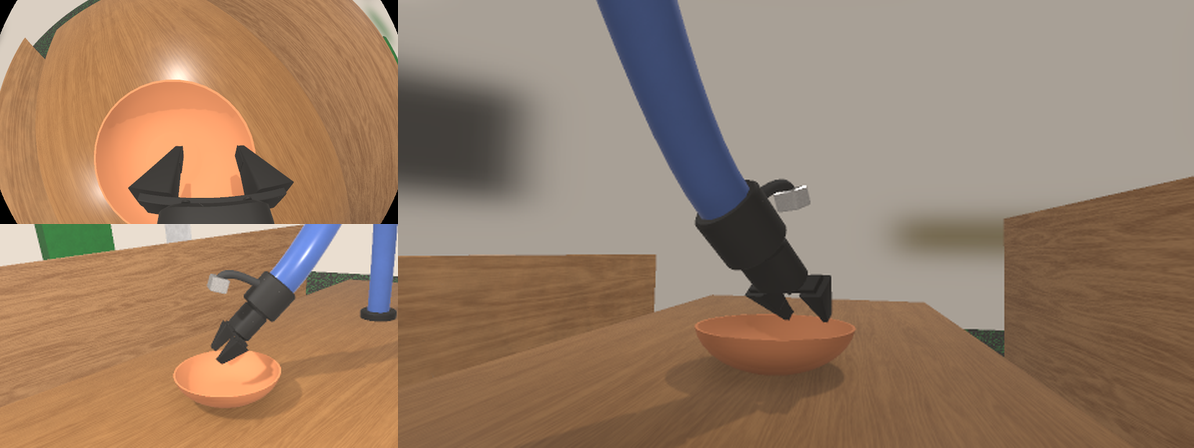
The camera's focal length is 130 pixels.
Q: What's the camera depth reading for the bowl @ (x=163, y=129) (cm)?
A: 17.8 centimeters
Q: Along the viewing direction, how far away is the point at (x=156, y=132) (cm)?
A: 17.6 centimeters
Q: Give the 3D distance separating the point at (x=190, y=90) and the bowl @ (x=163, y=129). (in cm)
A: 6.5 centimeters
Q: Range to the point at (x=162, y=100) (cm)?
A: 17.1 centimeters
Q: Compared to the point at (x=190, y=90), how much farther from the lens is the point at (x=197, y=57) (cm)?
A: 6.6 centimeters
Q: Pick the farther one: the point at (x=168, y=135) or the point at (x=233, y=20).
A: the point at (x=233, y=20)
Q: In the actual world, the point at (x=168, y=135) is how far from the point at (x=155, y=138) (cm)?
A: 1.8 centimeters
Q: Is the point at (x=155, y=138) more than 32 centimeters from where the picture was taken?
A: no
